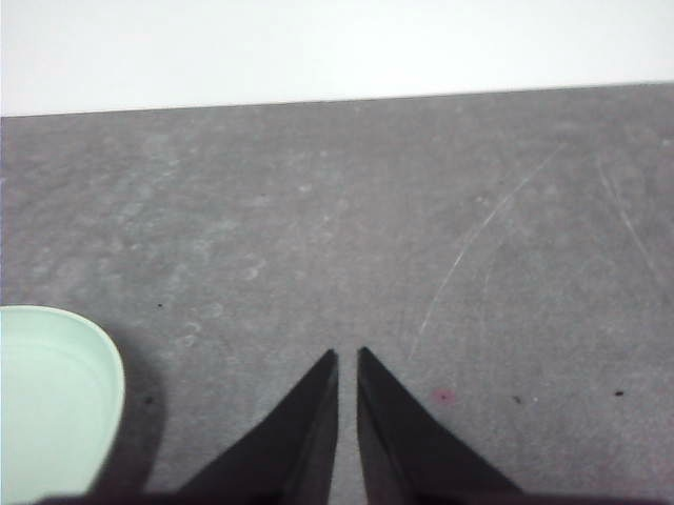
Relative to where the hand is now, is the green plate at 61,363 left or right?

Going by the photo, left.

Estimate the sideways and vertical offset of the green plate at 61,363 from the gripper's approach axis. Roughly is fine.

Shift 17 centimeters to the left and 9 centimeters down.

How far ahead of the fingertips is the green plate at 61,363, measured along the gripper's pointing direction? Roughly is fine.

I'd say 13 centimeters.

